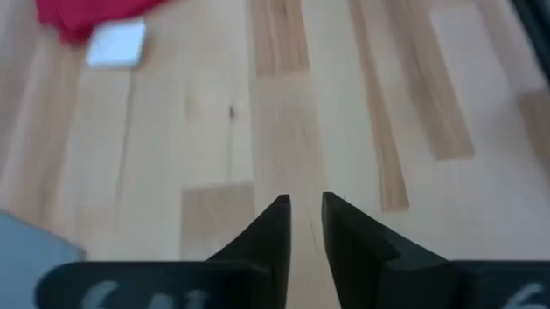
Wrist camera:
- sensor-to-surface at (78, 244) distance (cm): 17
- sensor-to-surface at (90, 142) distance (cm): 20
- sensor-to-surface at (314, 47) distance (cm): 20
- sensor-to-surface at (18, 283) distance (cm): 17
